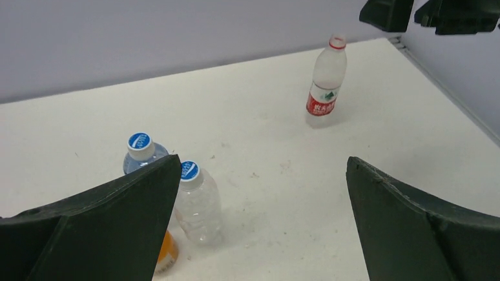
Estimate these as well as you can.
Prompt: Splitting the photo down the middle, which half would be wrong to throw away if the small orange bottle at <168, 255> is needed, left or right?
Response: left

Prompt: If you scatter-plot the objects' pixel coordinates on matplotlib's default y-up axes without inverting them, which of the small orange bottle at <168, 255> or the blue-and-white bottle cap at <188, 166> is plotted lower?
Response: the blue-and-white bottle cap

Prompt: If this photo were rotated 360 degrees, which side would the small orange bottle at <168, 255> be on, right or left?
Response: left

